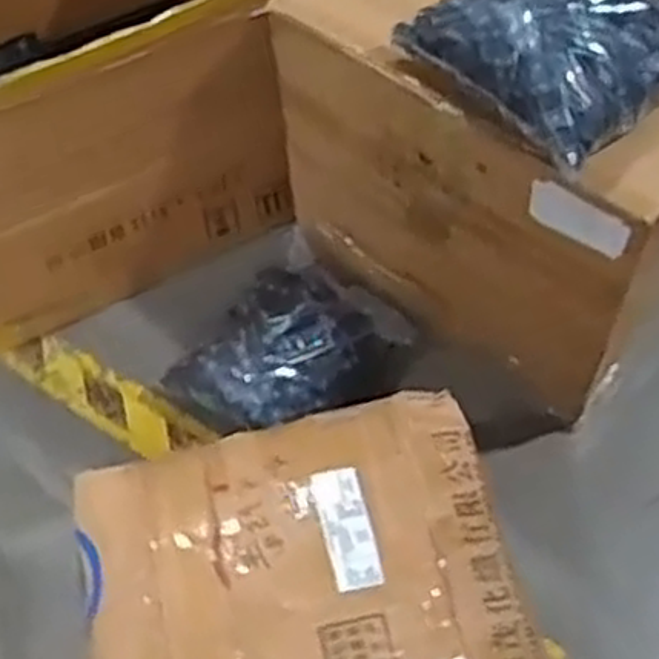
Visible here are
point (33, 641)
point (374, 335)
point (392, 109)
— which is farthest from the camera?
point (374, 335)

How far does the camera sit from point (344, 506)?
125.2cm

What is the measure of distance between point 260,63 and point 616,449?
72.4 cm

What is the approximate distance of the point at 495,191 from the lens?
1.215 m

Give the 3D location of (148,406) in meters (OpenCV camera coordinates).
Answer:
(-0.261, 0.108, 1.602)

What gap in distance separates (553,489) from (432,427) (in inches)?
12.30

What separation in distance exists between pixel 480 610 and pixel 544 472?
35.7 cm

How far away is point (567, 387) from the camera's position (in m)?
1.479

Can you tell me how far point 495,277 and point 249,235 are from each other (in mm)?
475

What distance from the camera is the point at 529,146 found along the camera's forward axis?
112.0 cm

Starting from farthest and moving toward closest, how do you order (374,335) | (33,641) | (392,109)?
(374,335) → (33,641) → (392,109)

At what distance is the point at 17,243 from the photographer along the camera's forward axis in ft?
4.947

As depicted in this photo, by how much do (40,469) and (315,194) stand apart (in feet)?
1.743

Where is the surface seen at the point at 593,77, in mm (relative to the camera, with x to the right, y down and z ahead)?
(272, -259, 1094)

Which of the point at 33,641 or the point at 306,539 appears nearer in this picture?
the point at 306,539

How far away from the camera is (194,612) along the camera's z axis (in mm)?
1218

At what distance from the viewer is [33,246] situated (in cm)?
152.7

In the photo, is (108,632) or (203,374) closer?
(108,632)

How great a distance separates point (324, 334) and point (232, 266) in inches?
11.16

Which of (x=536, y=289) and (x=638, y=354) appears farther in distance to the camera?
(x=638, y=354)

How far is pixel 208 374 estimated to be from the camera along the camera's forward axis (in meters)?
1.523

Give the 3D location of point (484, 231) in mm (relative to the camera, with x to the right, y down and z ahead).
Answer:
(187, -119, 1301)

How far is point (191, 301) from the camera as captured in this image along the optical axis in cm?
172.9
